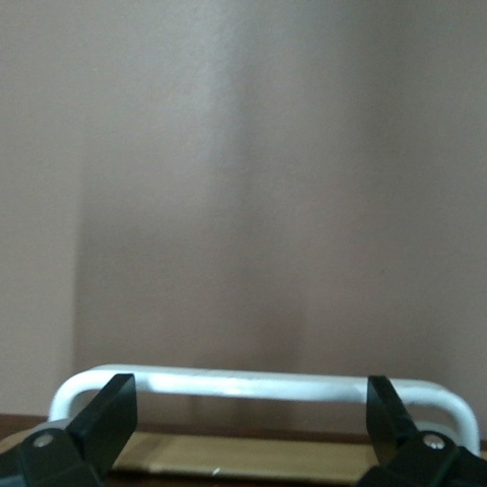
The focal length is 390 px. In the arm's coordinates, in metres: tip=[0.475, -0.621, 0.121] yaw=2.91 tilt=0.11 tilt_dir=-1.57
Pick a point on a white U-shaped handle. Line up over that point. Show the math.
White U-shaped handle: pixel (152, 379)
Spot straight below the gripper: (251, 396)
Error right in the picture: about -0.041 m
Error up in the picture: about 0.008 m
Picture right, in the arm's axes = (cos(yaw), sin(yaw)) = (cos(2.91), sin(2.91)) = (-0.973, 0.230)
Picture up, in the arm's axes = (-sin(yaw), cos(yaw)) = (-0.230, -0.973)
Move = error right * picture right + error up * picture up = -0.041 * (-0.973, 0.230) + 0.008 * (-0.230, -0.973) = (0.038, -0.017) m
Goal = tip + move = (0.475, -0.621) + (0.038, -0.017) = (0.513, -0.638) m
Length of the move = sqrt(0.038^2 + (-0.017)^2) = 0.042 m
Lined up before the move (within 0.02 m)? 0.042 >= 0.02, so no
